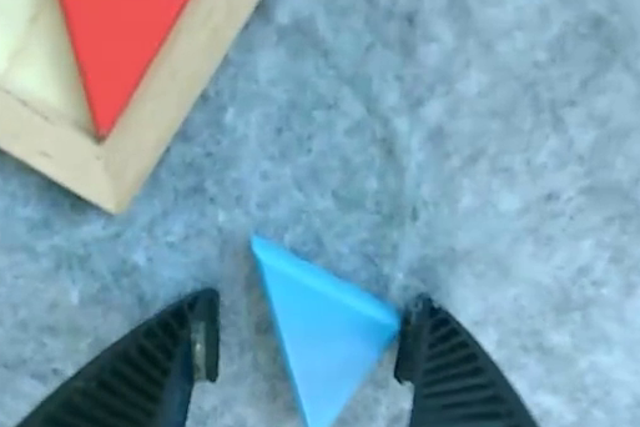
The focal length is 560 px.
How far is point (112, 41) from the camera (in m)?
0.090
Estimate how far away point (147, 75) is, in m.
0.093
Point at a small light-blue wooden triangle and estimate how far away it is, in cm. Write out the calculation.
Location: (336, 328)
Opposite edges: (281, 343), (395, 309)
Apparent size = sqrt((395 - 281)^2 + (343 - 309)^2) = 119 px
Actual size: about 2.4 cm
Distance = focal length * actual size / apparent size = 560 * 2.4 / 119 = 11.3 cm
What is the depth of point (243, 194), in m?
0.108
